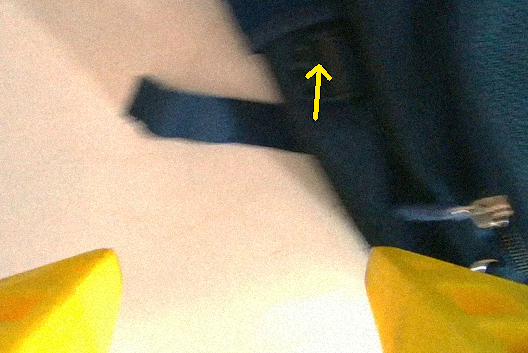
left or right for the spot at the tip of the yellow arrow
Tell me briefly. Right, no doubt.
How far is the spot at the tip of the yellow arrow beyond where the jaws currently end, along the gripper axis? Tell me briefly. Approximately 0.083 meters.
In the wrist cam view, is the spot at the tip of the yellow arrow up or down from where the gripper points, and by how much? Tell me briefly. Around 0.031 meters up, I think.
